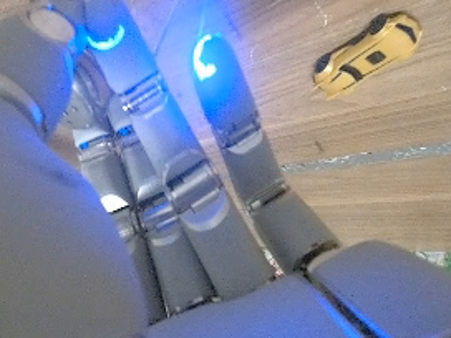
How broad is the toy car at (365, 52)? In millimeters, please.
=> Somewhere near 27mm.
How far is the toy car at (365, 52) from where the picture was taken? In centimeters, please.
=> Roughly 24.1cm.
